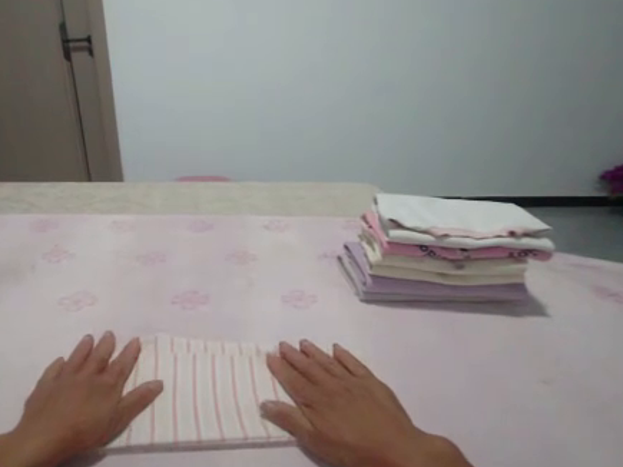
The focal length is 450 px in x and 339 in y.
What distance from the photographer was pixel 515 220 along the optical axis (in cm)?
60.3

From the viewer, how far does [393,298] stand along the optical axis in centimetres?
62.2

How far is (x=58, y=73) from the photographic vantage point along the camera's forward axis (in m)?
1.737

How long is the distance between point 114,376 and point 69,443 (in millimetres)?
98

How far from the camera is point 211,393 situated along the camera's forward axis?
42.4cm

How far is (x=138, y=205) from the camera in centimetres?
89.2

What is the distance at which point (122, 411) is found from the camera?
376 millimetres

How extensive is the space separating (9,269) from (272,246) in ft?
1.386

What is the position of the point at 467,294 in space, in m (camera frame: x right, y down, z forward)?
(0.196, 0.104, 0.637)

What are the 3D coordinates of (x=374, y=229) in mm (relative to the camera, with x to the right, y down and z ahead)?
(74, -8, 599)

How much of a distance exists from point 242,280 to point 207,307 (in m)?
0.091

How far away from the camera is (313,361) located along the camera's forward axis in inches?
18.14

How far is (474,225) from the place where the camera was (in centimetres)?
58.1

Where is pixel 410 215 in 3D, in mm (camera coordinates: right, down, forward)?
(117, -31, 593)

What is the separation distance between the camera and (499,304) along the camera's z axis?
2.159ft
